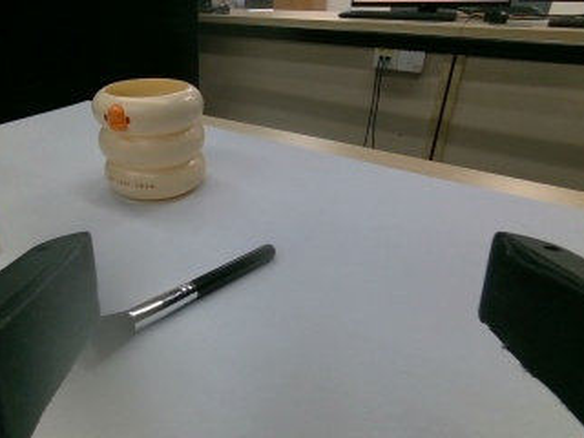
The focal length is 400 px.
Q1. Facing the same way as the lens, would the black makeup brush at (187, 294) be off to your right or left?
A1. Left.

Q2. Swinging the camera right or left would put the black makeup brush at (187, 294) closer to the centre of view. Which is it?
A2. Left.

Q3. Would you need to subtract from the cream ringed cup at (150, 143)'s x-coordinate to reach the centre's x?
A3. No.

